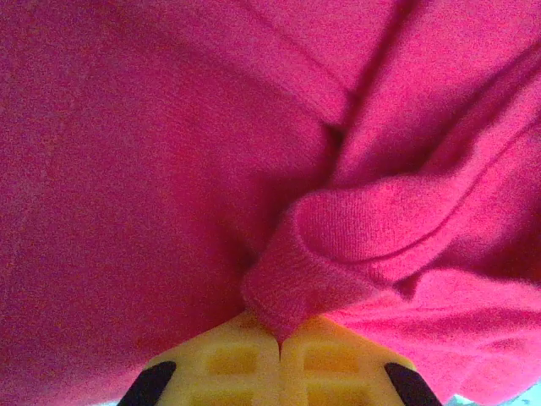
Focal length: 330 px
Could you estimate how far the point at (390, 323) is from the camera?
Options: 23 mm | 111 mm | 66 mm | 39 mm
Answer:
111 mm
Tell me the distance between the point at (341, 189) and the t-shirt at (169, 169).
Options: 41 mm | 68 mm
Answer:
41 mm
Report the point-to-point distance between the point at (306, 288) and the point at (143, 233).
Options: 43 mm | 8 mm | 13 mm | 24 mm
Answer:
43 mm
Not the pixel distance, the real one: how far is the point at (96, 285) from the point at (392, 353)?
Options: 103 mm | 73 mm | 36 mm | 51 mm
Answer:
73 mm
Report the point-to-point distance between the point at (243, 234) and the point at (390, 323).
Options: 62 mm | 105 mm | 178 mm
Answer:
62 mm
